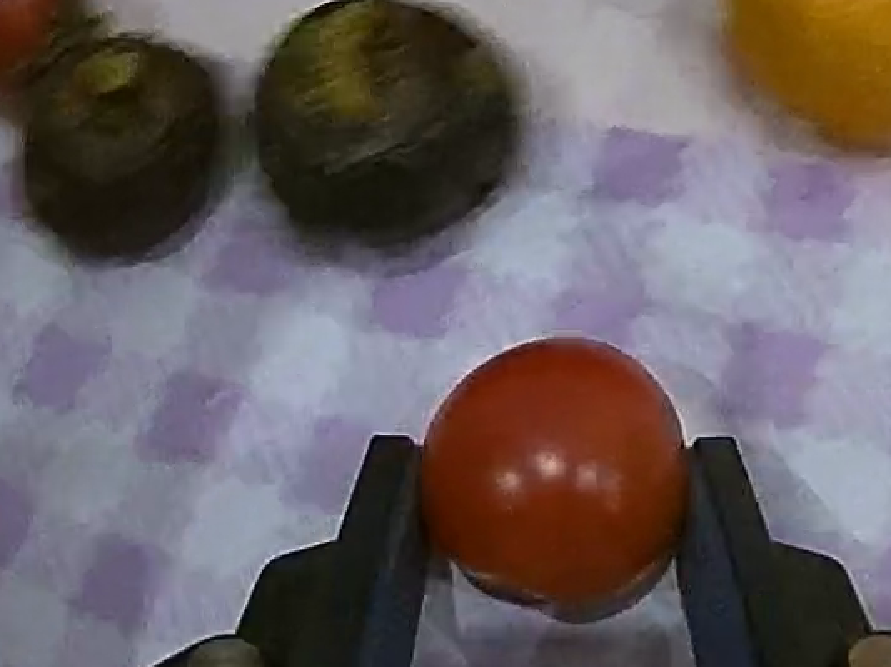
### Looking at the picture, is the dark round fruit at pixel (x=384, y=117) down or up from the red tomato at pixel (x=551, y=486)? Just say which.
up

### I need to know whether the red tomato at pixel (x=551, y=486) is too wide for fingers that open to 1 cm. Is it? Reply YES or NO.
YES

### Can you confirm whether the dark round fruit at pixel (x=384, y=117) is wider than 5.8 cm? Reply YES or NO.
NO

